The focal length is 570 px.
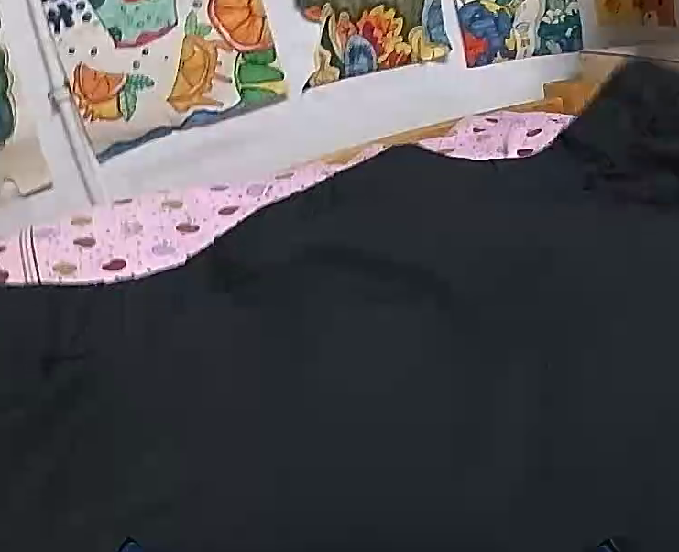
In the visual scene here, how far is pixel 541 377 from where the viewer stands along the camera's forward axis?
5.77 inches

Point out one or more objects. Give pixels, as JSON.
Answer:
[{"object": "large dark navy garment", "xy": [379, 342]}]

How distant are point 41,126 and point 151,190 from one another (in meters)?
0.166

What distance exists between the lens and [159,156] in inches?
26.39

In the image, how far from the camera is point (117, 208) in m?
0.496

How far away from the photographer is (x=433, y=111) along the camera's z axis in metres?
0.799

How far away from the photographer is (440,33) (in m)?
0.764

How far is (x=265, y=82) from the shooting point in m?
0.696

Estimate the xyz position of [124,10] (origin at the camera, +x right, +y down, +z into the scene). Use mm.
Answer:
(-256, -330, 594)

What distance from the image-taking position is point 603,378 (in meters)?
0.144

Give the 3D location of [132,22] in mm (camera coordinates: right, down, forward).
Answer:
(-247, -315, 603)

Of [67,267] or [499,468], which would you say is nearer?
[499,468]

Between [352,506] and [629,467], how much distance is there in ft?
0.224

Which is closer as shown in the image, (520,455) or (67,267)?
(520,455)

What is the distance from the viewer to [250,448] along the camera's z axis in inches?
5.38

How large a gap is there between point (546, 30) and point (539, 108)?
15.9 cm

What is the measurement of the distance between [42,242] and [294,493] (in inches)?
15.87

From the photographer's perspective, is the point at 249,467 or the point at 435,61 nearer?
the point at 249,467
